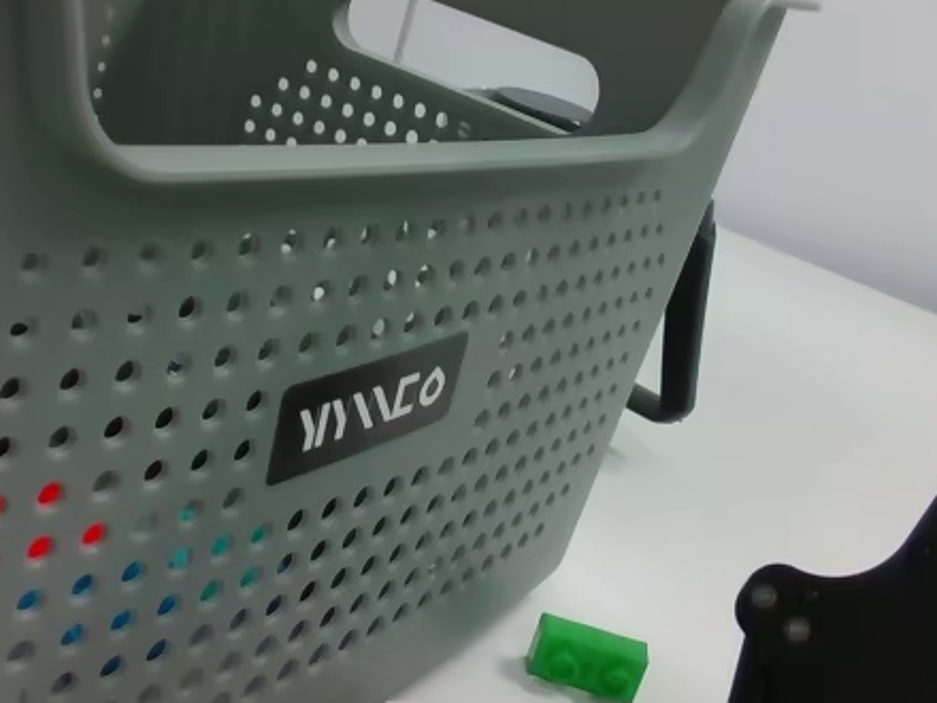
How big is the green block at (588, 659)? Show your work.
Physical span: about 3.1 cm
Edge pixels: (533, 642), (641, 676)
Apparent span = sqrt((641 - 533)^2 + (676 - 642)^2) = 113 px
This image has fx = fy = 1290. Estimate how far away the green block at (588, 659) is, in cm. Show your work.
Distance from the camera = focal length * physical span / apparent span = 1290 * 3.1 / 113 = 35.4 cm
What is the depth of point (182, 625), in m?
0.244
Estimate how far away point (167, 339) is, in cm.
20.9
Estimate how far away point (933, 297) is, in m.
0.911
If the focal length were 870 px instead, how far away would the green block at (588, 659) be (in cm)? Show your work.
Distance from the camera = focal length * physical span / apparent span = 870 * 3.1 / 113 = 23.9 cm
